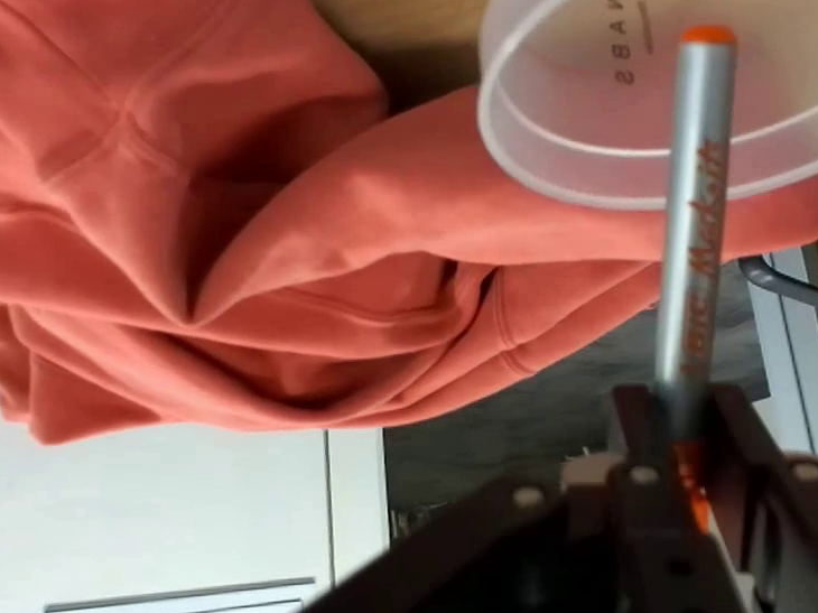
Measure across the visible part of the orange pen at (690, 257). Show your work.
Real span ≈ 1.0 cm
Edges: (663, 256), (720, 260)
Span in pixels = √((720 − 663)² + (260 − 256)²) = 57 px
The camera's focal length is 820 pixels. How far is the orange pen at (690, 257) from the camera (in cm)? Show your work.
Distance from the camera = focal length × real span ÷ span in pixels = 820 × 1.0 ÷ 57 = 14.4 cm
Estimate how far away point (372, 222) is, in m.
0.29
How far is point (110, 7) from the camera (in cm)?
23.6
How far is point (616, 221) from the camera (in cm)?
31.4
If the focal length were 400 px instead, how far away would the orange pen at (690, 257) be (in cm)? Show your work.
Distance from the camera = focal length × real span ÷ span in pixels = 400 × 1.0 ÷ 57 = 7.0 cm
